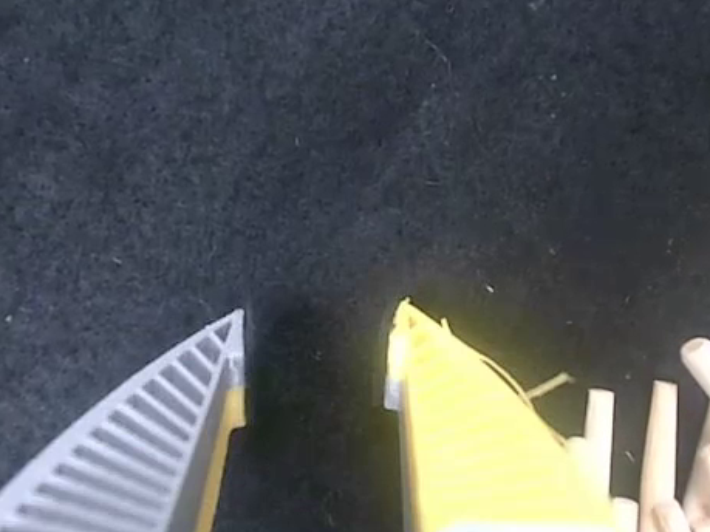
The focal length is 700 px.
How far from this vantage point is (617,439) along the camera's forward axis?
143mm

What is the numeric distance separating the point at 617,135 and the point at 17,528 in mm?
122

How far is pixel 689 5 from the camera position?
138 millimetres

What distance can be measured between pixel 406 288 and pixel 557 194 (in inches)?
1.40

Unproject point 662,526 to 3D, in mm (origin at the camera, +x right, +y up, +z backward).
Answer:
(59, -50, -138)

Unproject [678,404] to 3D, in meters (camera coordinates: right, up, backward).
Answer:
(0.065, -0.028, -0.143)

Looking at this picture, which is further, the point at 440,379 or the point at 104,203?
the point at 104,203

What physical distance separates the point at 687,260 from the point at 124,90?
0.12 metres

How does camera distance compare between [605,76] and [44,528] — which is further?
[605,76]

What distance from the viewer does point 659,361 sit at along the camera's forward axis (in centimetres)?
14.3

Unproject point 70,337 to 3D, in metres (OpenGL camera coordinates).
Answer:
(-0.055, -0.014, -0.136)

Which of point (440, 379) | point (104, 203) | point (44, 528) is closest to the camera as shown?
point (44, 528)

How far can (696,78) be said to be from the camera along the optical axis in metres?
0.14

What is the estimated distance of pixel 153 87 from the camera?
133 millimetres

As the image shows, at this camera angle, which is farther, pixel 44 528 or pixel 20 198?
pixel 20 198

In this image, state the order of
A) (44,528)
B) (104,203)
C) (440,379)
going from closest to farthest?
1. (44,528)
2. (440,379)
3. (104,203)

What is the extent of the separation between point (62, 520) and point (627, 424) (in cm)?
10.8

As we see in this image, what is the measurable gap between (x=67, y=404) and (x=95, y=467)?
0.05m

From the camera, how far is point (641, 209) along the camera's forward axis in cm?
14.1

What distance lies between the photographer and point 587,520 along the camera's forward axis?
8.5 cm

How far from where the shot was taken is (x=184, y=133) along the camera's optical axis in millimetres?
134

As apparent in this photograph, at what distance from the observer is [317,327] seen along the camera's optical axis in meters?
0.14
